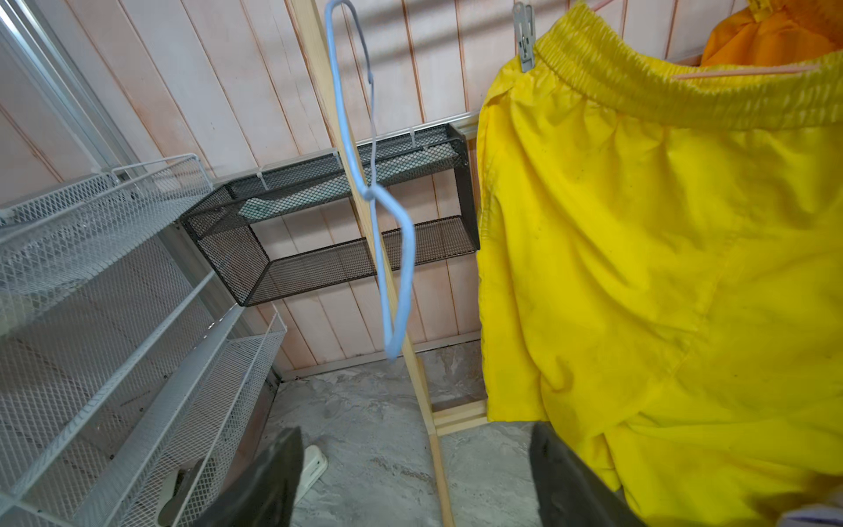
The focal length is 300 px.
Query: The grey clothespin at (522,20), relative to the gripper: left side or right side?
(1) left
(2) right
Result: (2)
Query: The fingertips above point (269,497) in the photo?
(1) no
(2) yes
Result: (2)
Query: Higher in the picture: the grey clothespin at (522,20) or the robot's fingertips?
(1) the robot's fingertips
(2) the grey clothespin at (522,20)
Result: (2)
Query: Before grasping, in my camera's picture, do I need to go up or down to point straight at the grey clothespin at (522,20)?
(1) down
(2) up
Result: (2)
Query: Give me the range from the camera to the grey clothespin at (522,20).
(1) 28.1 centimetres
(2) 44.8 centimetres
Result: (1)
